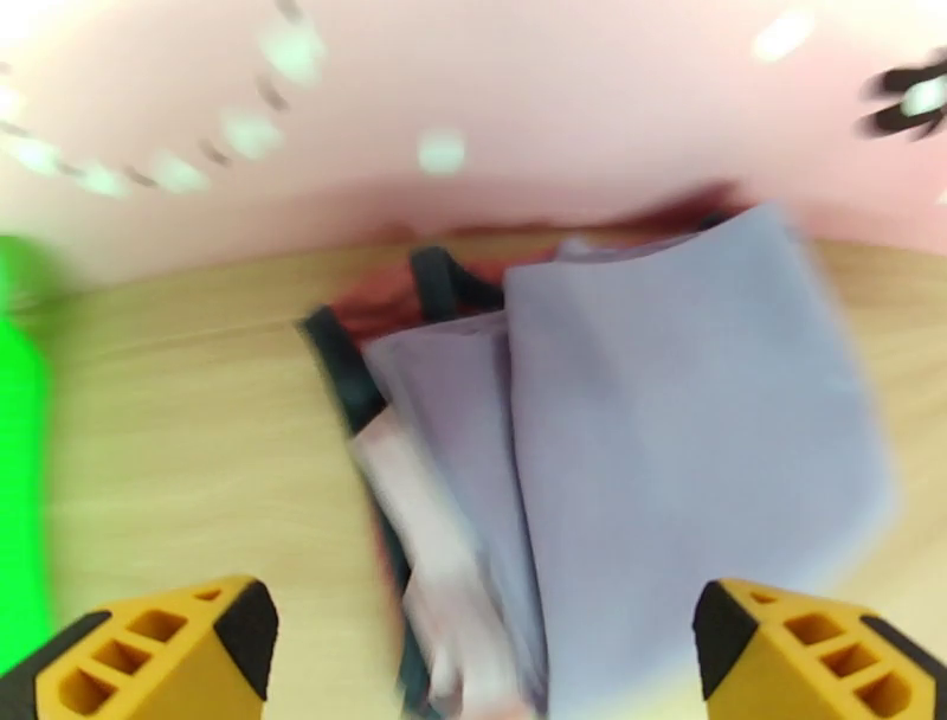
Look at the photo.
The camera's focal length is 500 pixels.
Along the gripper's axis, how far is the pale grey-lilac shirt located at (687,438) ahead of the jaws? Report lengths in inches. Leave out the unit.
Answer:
4.5
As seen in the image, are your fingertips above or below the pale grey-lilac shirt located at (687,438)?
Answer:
below
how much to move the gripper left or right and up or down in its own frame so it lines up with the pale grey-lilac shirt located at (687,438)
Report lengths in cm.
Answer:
9.3 right and 4.1 down
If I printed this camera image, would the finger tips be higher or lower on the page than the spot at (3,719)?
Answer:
higher
